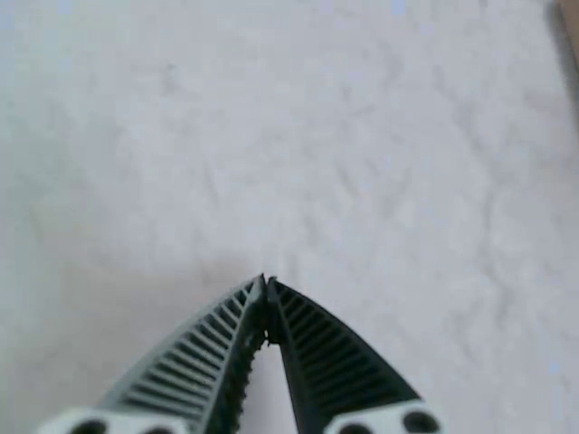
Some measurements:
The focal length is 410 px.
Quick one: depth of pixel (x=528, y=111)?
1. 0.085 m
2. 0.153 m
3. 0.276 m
2. 0.153 m
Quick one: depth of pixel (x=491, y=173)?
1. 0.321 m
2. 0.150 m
2. 0.150 m
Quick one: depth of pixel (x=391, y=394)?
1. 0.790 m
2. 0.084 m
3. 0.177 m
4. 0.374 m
2. 0.084 m
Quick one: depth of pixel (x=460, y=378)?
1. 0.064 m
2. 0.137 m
2. 0.137 m
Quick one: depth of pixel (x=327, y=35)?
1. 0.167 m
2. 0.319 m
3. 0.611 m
1. 0.167 m
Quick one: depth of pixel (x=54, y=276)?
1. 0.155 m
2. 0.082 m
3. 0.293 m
1. 0.155 m
